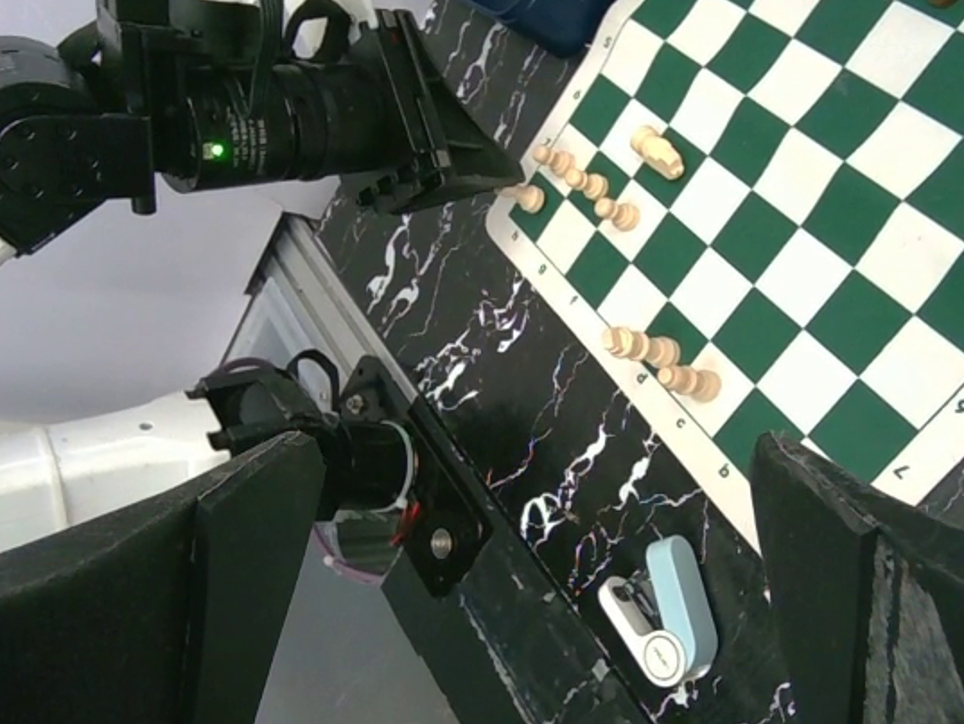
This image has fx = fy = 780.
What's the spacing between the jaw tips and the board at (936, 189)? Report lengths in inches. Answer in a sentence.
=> The Euclidean distance from the gripper fingertips to the board at (936, 189) is 11 inches.
